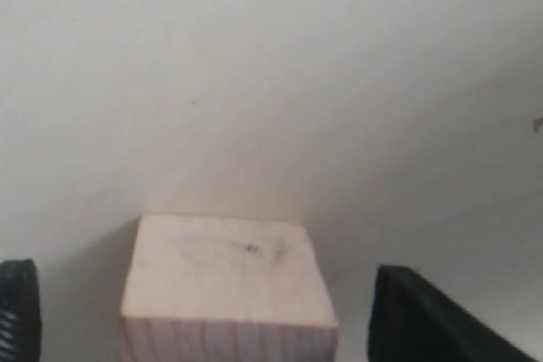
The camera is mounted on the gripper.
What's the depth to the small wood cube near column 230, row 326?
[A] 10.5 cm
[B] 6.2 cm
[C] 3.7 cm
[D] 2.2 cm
[A] 10.5 cm
